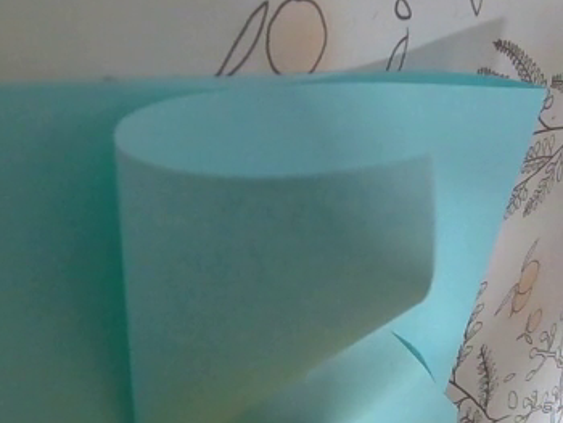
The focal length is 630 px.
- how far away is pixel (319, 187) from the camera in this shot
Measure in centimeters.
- approx. 7.2 cm
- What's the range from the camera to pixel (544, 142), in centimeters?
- approx. 12.4 cm
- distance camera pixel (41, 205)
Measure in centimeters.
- approx. 5.5 cm
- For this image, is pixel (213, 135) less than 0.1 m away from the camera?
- yes
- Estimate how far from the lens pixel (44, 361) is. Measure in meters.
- approx. 0.060 m
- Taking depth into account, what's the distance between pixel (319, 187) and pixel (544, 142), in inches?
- approx. 2.8 in
